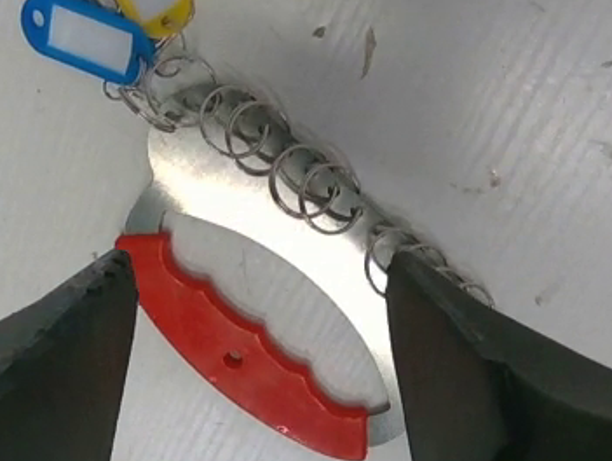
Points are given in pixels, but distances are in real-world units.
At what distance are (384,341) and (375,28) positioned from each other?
4.17 inches

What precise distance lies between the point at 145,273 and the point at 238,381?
5.2 cm

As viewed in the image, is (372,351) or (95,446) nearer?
(95,446)

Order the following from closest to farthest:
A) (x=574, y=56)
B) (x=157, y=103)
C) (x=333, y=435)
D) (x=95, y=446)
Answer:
(x=95, y=446) < (x=574, y=56) < (x=157, y=103) < (x=333, y=435)

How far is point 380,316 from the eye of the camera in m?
0.238

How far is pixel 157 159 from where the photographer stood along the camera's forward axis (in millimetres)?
229

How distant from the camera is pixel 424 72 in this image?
8.25 inches

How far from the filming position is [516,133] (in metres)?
0.212

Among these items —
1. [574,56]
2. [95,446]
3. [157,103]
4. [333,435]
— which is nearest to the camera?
[95,446]

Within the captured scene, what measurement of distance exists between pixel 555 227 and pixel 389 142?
2.33 inches

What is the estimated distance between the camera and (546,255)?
0.734 ft

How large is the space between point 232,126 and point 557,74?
0.102 m

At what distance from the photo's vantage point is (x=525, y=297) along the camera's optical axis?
229 mm

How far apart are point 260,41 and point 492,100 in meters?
0.075

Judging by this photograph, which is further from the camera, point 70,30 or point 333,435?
point 333,435

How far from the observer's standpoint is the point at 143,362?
0.842 feet

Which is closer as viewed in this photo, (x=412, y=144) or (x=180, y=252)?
(x=412, y=144)

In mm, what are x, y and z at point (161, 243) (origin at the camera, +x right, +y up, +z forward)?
(-51, -4, 237)

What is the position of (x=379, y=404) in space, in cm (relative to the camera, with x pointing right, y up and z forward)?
(2.6, -6.2, 24.9)

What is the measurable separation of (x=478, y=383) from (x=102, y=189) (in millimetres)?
181

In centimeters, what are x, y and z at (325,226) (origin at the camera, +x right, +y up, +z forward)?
(0.6, 0.2, 22.9)

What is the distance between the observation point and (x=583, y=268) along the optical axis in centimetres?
22.3

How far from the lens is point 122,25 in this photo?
0.690 feet
